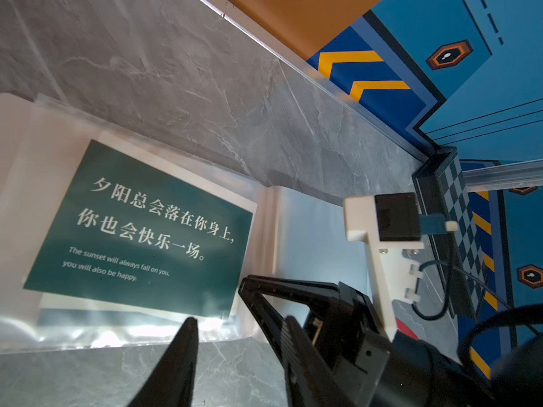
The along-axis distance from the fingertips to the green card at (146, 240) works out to 7.4 cm.
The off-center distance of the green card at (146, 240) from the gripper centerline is 7.0 cm to the left.
